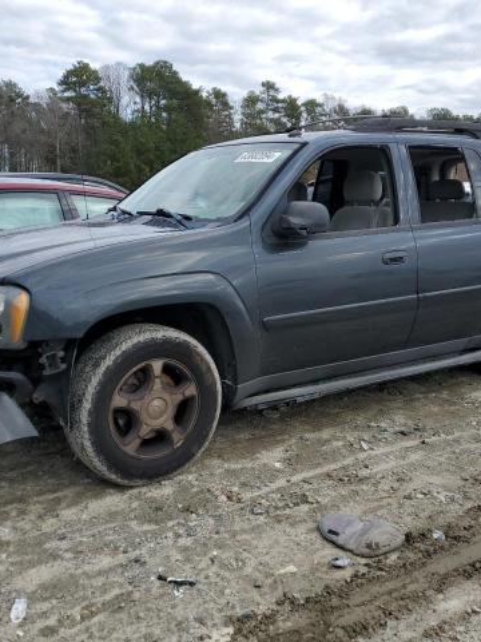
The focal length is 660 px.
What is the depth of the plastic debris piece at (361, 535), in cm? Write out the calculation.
Edge pixels: (317, 527), (404, 542)
Physical size ≈ 40.0 cm
Apparent size = √((404 - 317)² + (542 - 527)²) = 88 px
Distance = focal length · physical size / apparent size = 660 · 40.0 / 88 = 300.0 cm
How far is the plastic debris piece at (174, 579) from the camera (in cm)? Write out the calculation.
Edge pixels: (156, 577), (196, 584)
Physical size ≈ 16.2 cm
Apparent size = √((196 - 156)² + (584 - 577)²) = 41 px
Distance = focal length · physical size / apparent size = 660 · 16.2 / 41 = 260.8 cm
